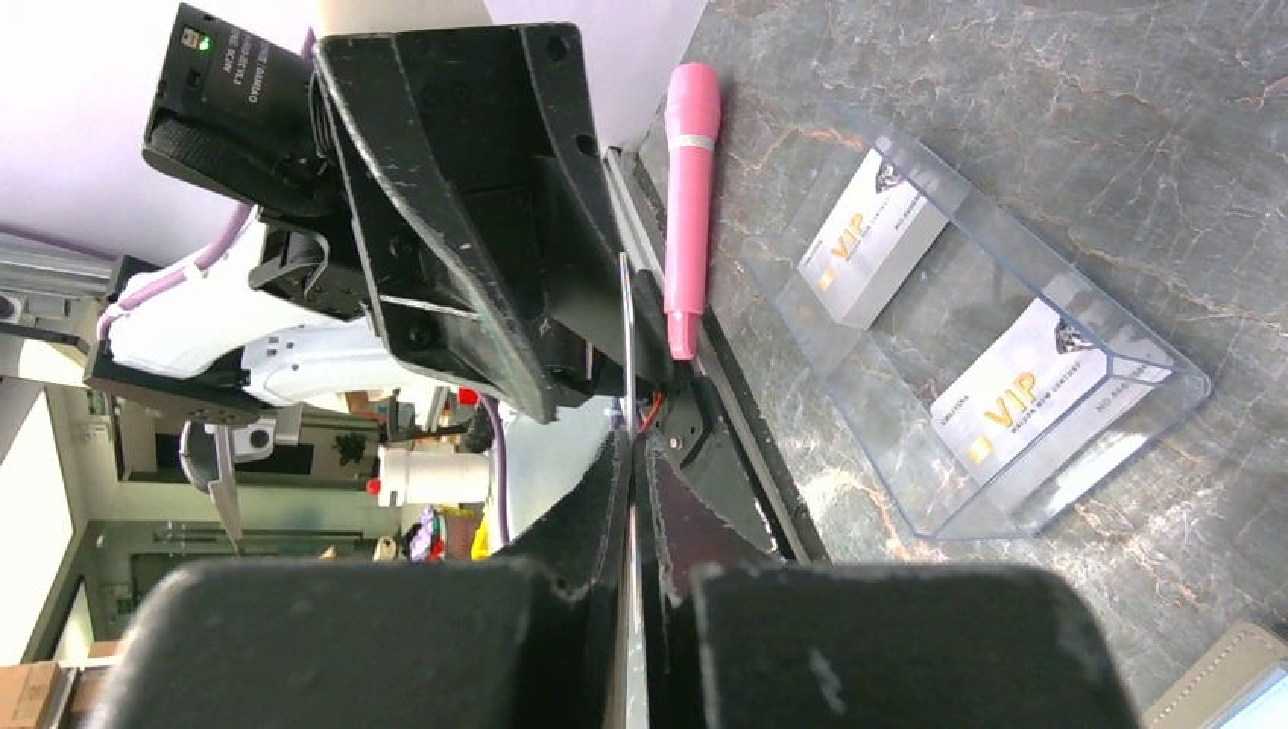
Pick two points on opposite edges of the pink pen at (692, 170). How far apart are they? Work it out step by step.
Real size ≈ 23.5 cm
Edge pixels: (691, 357), (693, 64)
Size in the image = √((693 - 691)² + (357 - 64)²) = 293 px
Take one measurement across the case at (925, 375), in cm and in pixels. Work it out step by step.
Real size ≈ 13.4 cm
Edge pixels: (864, 451), (1036, 238)
Size in the image = √((1036 - 864)² + (451 - 238)²) = 274 px
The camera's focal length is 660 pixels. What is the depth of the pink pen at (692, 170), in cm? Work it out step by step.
Distance = focal length · real size / size in the image = 660 · 23.5 / 293 = 52.9 cm
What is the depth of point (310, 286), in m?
0.327
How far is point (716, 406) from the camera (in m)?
0.488
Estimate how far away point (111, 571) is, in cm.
448.6
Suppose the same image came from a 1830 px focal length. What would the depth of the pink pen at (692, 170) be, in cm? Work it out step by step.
Distance = focal length · real size / size in the image = 1830 · 23.5 / 293 = 146.8 cm
